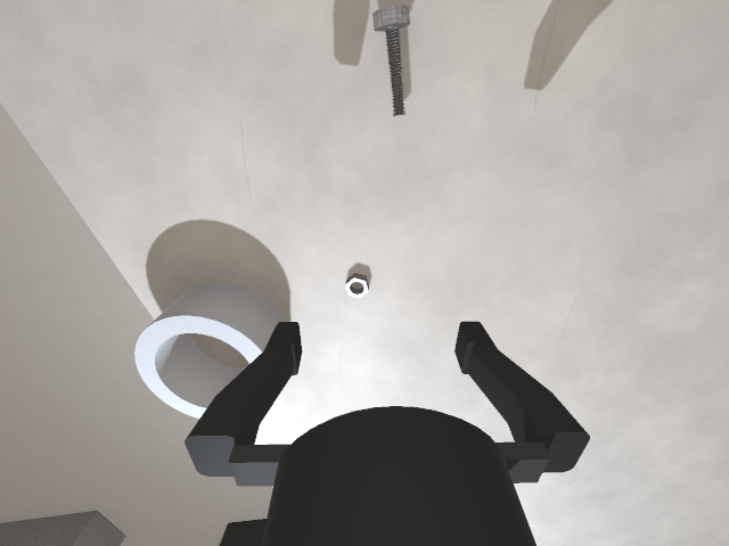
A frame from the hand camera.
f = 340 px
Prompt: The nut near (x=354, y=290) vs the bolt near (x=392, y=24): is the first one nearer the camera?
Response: nope

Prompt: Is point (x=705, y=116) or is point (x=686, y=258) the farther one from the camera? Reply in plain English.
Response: Point (x=686, y=258), I'd say.

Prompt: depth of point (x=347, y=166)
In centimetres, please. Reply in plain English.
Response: Estimated at 22.6 cm.

